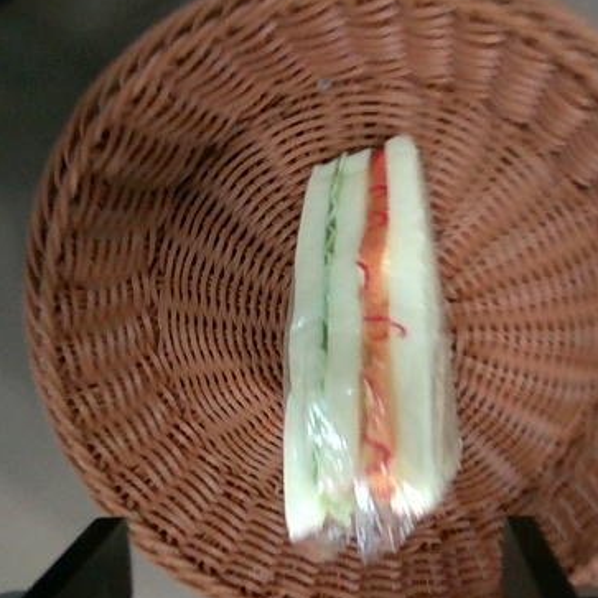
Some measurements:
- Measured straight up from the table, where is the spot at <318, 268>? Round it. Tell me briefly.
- The spot at <318, 268> is 7 centimetres above the table.
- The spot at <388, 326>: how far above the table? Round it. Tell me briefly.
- Measured up from the table, the spot at <388, 326> is at 9 centimetres.
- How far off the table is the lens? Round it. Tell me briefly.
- The lens's height over the table is 30 centimetres.
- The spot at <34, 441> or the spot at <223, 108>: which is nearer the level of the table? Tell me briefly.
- The one that's lower is the spot at <34, 441>.
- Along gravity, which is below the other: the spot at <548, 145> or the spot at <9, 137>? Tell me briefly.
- The one that's lower is the spot at <9, 137>.
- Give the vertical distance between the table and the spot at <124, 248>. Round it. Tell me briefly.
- Relative to the table, the height of the spot at <124, 248> is 3 centimetres.
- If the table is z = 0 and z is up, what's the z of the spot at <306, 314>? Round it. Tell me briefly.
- The spot at <306, 314> is 8 centimetres above the table.
